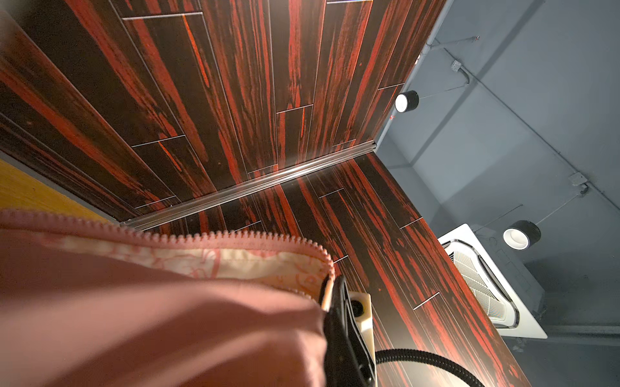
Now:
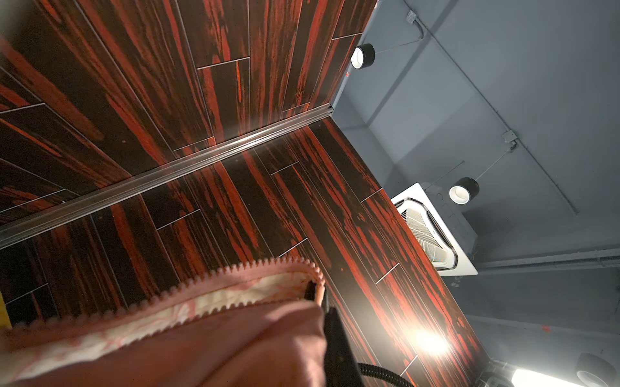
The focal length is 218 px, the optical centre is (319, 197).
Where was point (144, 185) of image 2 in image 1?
[223, 198]
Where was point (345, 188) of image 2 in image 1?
[385, 214]
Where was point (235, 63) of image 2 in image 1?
[302, 109]
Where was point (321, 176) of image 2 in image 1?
[363, 202]
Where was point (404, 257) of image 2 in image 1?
[444, 287]
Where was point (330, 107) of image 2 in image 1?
[374, 144]
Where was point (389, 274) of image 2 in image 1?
[429, 302]
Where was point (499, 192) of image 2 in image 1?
[570, 242]
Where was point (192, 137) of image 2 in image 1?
[263, 163]
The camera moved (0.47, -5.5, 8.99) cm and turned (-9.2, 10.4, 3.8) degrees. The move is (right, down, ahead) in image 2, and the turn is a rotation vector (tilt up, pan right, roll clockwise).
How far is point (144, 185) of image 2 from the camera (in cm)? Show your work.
Match in image 1: (223, 198)
Lens distortion: small
Corrected for the turn = (223, 198) rotated by (9.2, -10.4, -3.8) degrees = (169, 169)
Shift in x = 169 - 144 = 25 px
Pixels from centre = 169 - 319 = -150 px
Depth = (focal length * move right - pixels from centre * move ahead) / shift = (218 * 0.47 - (-150) * 8.99) / 25 = (102.46 - (-1348.5)) / 25 = 1450.96 / 25 = 58.0 cm
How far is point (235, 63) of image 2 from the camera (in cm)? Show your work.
Match in image 1: (302, 109)
Lens distortion: small, but non-square pixels can throw off triangulation
Estimated depth ~ 46.0 cm
